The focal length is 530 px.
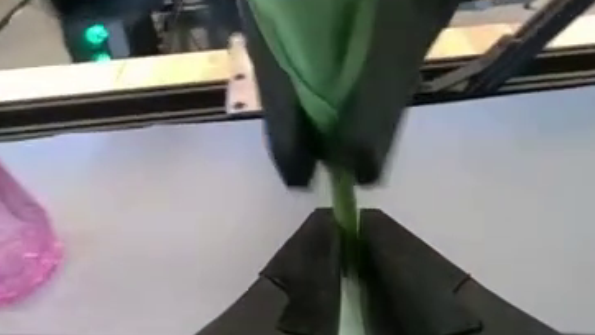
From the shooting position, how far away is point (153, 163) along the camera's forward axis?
434 mm

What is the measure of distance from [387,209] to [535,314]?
0.374ft

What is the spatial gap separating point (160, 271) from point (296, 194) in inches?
4.26

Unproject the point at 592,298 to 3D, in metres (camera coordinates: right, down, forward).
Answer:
(0.168, 0.074, 0.303)

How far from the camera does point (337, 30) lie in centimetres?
8.3

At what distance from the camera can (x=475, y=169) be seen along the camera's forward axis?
39.4 cm

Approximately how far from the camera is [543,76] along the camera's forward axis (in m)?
0.48

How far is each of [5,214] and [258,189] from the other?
6.52 inches

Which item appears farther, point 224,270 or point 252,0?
point 224,270

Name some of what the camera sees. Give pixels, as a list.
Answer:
- thin stem (347, 288)

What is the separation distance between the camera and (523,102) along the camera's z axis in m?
0.45

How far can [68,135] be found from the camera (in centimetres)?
46.6

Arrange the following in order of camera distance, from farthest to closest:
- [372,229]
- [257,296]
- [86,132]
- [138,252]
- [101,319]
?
[86,132]
[138,252]
[101,319]
[372,229]
[257,296]

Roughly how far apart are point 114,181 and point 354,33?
373 mm

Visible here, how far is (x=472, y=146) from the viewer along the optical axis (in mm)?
412

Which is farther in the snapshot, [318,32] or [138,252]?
[138,252]

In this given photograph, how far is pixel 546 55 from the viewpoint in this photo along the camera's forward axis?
502 mm

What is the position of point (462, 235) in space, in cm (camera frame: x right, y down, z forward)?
(10.8, 4.4, 34.8)
